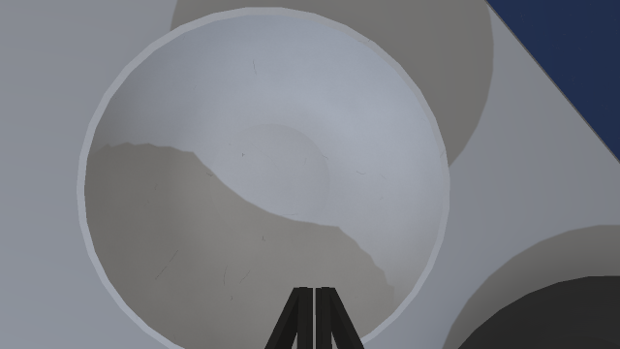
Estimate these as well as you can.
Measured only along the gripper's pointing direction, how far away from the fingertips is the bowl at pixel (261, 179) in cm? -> 11.5 centimeters
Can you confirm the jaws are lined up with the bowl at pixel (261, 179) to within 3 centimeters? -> No
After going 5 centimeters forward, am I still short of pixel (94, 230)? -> Yes
